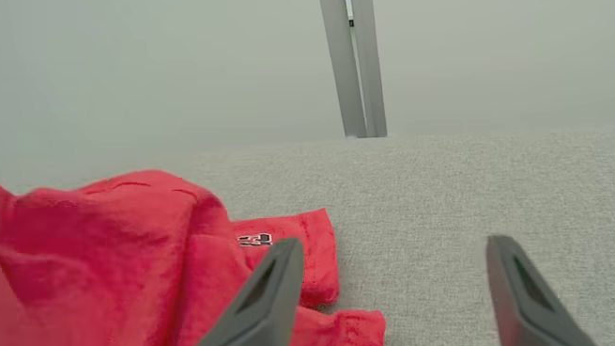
| real distance the spot at <358, 175> to the spot at <26, 64> | 791 mm |
| real distance the spot at <316, 338> to the spot at <15, 123> | 1005 mm |
| real distance the spot at <376, 157> to the spot at <486, 48> | 371 mm |
| the spot at <376, 157> camera depth | 416 mm |
